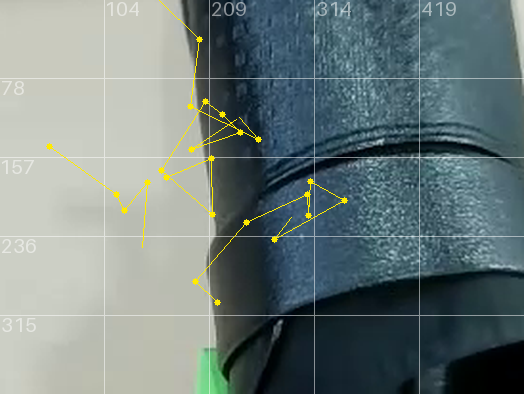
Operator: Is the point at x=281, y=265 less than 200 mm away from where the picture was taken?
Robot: yes
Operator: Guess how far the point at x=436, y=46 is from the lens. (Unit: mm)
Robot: about 115 mm
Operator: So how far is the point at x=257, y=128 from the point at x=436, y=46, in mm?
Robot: about 34 mm
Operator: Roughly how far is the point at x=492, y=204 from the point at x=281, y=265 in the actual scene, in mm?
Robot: about 34 mm
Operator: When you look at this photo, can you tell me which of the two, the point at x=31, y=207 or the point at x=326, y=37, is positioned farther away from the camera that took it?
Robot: the point at x=31, y=207
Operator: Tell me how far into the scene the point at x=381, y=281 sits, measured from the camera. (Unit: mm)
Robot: about 97 mm
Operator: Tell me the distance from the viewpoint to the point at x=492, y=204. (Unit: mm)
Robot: about 105 mm
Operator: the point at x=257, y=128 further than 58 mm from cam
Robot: yes
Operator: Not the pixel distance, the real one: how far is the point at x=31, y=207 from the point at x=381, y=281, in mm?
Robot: about 281 mm
